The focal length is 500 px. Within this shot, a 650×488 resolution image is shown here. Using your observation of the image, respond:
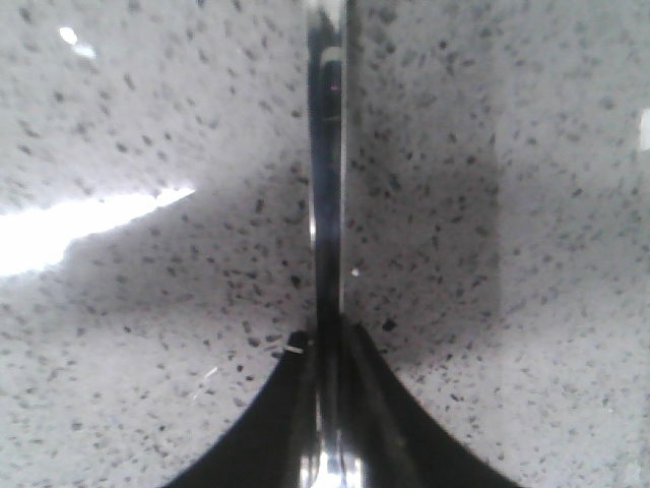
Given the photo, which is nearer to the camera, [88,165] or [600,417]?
[88,165]

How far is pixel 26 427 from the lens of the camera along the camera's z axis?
0.125 meters

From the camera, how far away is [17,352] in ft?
0.387

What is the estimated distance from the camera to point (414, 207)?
120 millimetres

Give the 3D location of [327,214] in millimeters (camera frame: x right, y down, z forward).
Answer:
(1, -4, 116)

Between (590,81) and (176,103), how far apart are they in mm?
93

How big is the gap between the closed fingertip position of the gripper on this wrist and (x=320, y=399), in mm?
17

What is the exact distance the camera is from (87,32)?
0.099 metres

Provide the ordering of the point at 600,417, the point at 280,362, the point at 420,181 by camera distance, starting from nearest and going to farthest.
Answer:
the point at 280,362
the point at 420,181
the point at 600,417

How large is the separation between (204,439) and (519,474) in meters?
0.094

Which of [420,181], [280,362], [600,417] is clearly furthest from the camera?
[600,417]

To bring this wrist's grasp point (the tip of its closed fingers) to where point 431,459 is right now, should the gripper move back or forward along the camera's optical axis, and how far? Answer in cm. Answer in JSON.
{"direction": "back", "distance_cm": 5.0}

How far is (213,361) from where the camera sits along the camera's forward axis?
0.126 metres

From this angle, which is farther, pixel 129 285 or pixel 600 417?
pixel 600 417

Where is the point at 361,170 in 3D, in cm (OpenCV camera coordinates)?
(0.9, -1.4, 11.5)

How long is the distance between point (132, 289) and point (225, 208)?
29 millimetres

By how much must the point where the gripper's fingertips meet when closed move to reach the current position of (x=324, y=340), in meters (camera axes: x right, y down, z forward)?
(-0.002, -0.005, 0.010)

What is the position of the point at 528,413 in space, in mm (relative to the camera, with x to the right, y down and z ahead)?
(59, 52, 145)

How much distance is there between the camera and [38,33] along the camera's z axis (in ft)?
0.320

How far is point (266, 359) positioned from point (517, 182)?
0.076 meters

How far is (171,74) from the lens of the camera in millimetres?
103

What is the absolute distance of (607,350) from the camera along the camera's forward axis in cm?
14.1

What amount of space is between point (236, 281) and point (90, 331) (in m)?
0.036

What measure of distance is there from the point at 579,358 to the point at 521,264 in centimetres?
3.6

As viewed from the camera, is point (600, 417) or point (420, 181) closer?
point (420, 181)

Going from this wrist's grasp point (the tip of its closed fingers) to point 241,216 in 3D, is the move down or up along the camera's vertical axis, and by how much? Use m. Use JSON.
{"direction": "up", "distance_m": 0.036}

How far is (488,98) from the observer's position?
114mm
